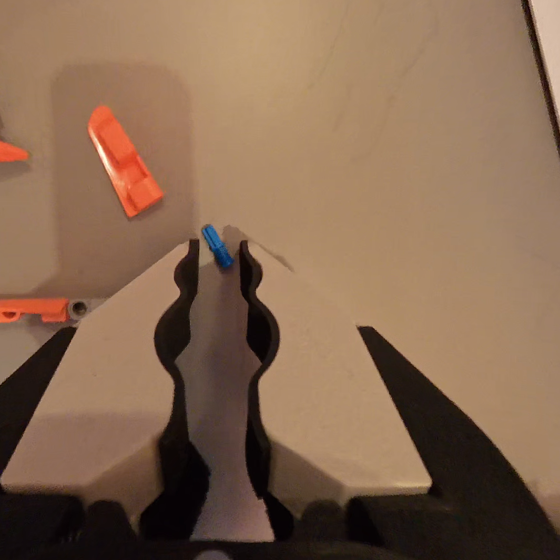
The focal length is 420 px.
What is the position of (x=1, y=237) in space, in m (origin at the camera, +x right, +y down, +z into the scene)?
(-0.101, -0.016, 0.138)

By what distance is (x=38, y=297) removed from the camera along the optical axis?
0.142 m

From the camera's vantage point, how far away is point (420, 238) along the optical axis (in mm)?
171

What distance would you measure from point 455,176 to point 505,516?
0.436 ft

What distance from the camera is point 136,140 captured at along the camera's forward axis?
0.480 ft

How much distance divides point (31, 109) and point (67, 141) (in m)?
0.016

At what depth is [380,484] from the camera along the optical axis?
66mm

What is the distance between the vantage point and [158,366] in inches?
3.17

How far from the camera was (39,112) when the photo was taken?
138 millimetres

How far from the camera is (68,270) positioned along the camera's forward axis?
0.144 m

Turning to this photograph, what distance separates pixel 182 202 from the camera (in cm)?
15.1

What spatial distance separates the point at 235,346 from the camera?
158mm

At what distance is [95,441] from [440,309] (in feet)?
0.466

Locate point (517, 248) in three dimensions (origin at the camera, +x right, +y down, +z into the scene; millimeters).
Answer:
(88, -12, 179)

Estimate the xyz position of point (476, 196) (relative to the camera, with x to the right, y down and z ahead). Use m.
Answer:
(0.071, -0.032, 0.174)
